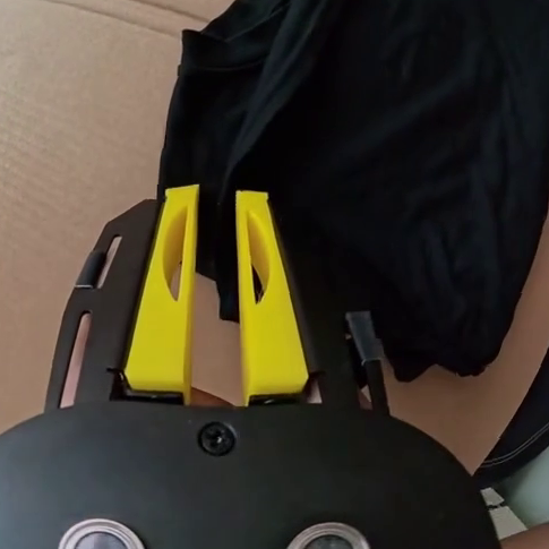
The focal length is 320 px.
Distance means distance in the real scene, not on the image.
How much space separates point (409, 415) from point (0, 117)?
66.4 centimetres

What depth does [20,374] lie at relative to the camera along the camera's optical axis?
1.076 ft

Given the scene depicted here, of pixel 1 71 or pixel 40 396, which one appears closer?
pixel 1 71

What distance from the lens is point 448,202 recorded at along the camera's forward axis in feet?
1.112

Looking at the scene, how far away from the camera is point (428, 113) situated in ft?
1.001

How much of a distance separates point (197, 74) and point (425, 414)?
52.1 cm

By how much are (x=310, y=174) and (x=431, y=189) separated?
0.143 metres

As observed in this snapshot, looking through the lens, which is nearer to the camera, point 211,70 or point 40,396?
point 211,70

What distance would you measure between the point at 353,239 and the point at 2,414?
0.529 meters

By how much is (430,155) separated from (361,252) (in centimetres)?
13.5

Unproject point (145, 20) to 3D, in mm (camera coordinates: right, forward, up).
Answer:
(-136, 257, 281)

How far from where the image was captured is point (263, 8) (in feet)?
0.855

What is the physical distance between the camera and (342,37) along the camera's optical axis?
0.885ft

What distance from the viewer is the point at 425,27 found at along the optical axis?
0.280 metres

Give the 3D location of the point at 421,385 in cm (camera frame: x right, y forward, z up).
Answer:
(20.0, 41.1, -15.5)

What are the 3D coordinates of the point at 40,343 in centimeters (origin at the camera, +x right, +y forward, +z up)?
(-27.8, 32.3, -10.2)

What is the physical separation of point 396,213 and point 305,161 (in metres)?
0.117

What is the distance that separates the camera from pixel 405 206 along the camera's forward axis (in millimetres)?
335

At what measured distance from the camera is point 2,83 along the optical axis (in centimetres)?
24.3

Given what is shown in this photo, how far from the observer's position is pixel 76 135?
277mm
